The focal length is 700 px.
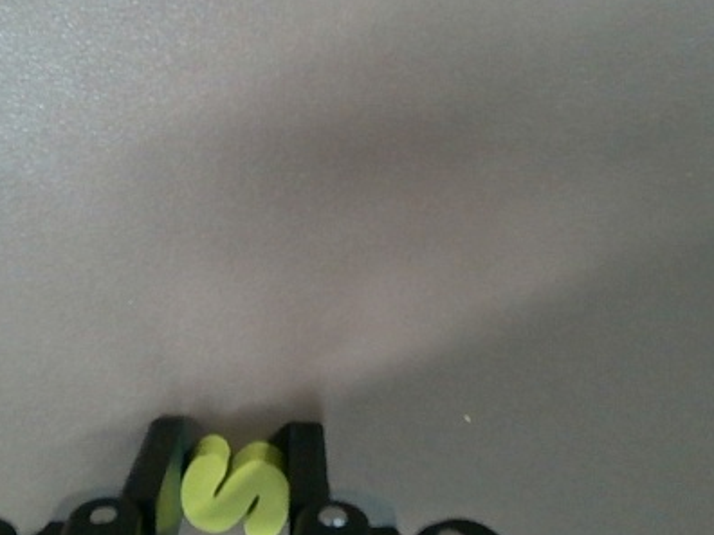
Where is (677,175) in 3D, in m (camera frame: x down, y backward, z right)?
(-0.020, -0.152, 0.067)

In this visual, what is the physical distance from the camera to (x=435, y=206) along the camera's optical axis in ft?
0.490

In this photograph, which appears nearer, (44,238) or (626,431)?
(44,238)

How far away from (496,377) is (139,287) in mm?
81

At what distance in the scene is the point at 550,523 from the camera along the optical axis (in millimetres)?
170

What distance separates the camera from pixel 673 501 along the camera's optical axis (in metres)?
0.171

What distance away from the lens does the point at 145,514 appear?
0.125 metres

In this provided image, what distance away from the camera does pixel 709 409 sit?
166 mm

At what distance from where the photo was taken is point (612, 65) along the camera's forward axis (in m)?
0.145

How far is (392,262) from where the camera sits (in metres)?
0.152

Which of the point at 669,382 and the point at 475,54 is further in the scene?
the point at 669,382

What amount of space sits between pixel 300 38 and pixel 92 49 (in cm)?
4.3

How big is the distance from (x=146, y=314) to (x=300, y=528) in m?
0.058

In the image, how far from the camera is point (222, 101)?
0.140 m

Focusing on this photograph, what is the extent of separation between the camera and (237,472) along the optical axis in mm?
153

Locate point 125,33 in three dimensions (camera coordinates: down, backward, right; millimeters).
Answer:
(-48, -135, -47)

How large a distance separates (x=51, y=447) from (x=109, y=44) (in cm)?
9.1

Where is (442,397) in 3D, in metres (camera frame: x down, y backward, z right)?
(0.028, -0.160, 0.018)

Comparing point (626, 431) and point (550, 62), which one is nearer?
point (550, 62)

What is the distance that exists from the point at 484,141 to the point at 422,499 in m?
0.082

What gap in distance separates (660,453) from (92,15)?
15.6 centimetres
